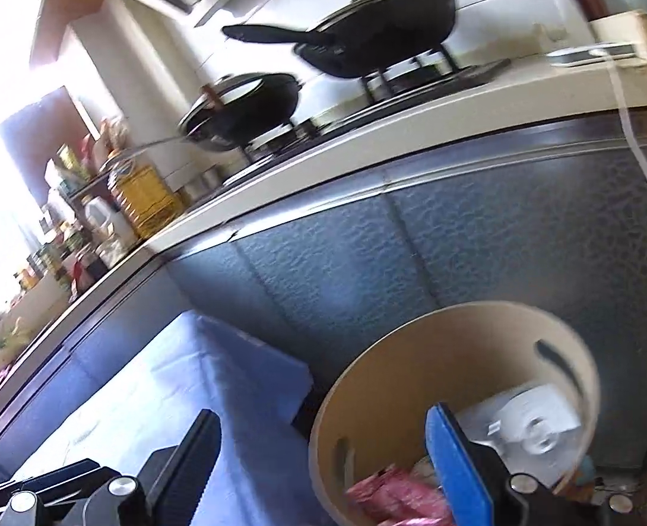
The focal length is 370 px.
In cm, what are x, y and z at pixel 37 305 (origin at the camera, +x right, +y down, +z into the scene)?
(-109.6, 11.1, 107.7)

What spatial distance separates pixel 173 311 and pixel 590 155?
103.6 cm

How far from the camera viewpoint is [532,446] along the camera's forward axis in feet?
0.564

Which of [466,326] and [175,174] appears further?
[175,174]

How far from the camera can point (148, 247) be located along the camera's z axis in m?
0.959

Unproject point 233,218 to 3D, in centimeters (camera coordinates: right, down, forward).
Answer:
(-16.9, -8.7, 67.4)

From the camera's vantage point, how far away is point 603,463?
0.483 metres

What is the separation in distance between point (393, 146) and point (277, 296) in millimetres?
451

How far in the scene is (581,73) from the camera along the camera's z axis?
0.784 feet

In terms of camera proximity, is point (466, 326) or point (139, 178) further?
point (139, 178)

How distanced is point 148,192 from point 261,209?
73.7 centimetres

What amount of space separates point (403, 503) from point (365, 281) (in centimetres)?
40.1

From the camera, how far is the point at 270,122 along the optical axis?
2.676 feet

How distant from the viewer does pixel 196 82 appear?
3.970 feet

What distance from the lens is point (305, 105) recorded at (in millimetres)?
1078

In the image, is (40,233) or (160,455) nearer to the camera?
(160,455)

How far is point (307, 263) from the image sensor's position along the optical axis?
0.646 metres

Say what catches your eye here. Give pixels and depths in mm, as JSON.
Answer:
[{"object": "pink wrapper", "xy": [402, 503], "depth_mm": 218}, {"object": "white container", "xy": [533, 426], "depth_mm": 179}]
